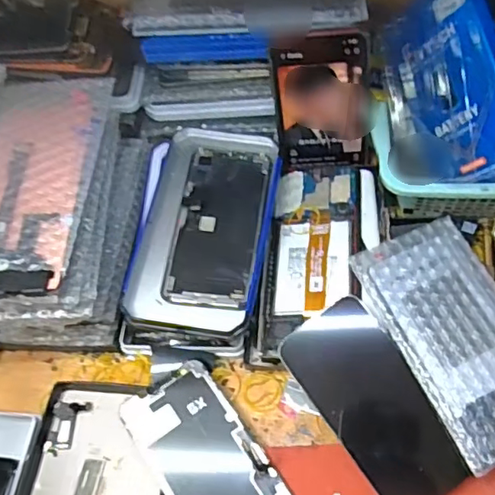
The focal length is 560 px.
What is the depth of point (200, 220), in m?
0.44
